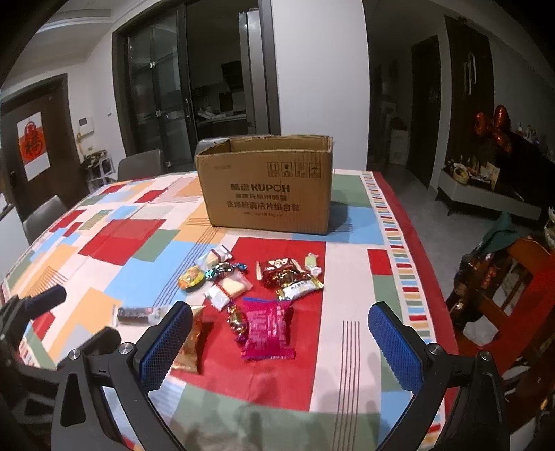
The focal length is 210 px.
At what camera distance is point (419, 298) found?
9.66 inches

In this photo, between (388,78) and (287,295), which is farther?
(388,78)

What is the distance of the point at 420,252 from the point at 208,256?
0.363 m

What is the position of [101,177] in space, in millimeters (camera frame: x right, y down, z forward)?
(-1855, -639, 1567)

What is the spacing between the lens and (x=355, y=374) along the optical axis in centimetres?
18.1

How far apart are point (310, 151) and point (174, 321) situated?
27.5 centimetres

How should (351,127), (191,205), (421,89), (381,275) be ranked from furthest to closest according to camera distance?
(421,89) → (351,127) → (191,205) → (381,275)

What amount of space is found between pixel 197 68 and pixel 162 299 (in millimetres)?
4095

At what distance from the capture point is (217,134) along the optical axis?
10.655 feet

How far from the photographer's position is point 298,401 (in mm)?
165

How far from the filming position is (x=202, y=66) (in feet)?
8.609

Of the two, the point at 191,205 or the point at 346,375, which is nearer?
the point at 346,375

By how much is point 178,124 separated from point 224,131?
1917mm

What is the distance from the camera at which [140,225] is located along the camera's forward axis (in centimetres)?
46.4

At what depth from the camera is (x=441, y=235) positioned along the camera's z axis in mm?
1498

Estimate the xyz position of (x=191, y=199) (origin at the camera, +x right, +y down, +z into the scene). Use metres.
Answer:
(-0.248, -0.110, 0.553)

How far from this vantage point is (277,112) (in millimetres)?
1250

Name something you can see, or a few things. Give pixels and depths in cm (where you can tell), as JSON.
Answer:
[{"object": "pink packet", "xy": [269, 330], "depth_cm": 20.9}, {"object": "wooden chair", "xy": [494, 314]}, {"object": "open cardboard box", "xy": [267, 187], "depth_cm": 34.0}, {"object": "gold packet", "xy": [193, 343], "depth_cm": 20.1}]
